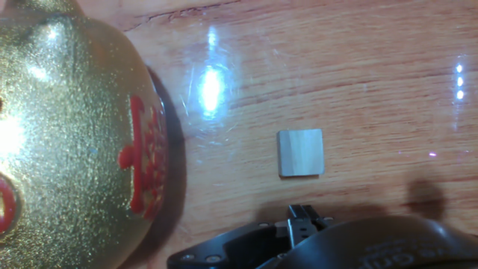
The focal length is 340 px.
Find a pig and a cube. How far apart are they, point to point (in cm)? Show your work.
Pig: at (75, 126), depth ≈ 13.9 cm
Cube: at (301, 152), depth ≈ 21.8 cm
Offset in the image plane ≈ 10.7 cm
Depth offset = 21.8 - 13.9 = 7.9 cm
Total distance = √(offset in the image plane² + depth offset²) = √(10.7² + 7.9²) = 13.3 cm
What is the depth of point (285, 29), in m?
0.25
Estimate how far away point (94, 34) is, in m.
0.16
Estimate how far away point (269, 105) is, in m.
0.25
